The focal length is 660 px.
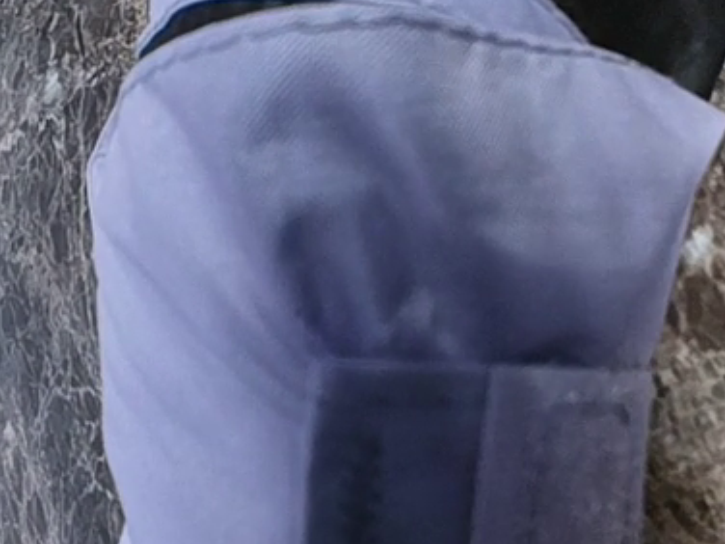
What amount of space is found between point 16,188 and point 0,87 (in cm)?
4.4

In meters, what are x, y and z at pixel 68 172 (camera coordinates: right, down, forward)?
(-0.083, -0.028, 0.172)

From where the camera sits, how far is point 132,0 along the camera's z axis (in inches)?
6.31

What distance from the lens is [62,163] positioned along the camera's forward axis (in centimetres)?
17.4

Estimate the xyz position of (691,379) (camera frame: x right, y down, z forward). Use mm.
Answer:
(45, 15, 82)

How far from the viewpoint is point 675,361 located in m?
0.08

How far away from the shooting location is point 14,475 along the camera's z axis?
0.19 metres

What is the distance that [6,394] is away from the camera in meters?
0.19

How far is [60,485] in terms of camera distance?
17.2 centimetres

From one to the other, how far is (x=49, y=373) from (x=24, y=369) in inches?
0.67

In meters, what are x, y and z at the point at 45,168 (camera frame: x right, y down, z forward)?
(-0.095, -0.031, 0.181)

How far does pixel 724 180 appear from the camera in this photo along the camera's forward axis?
81 mm

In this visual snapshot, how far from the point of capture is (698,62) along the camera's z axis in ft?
0.26

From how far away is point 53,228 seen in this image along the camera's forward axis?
0.18 m
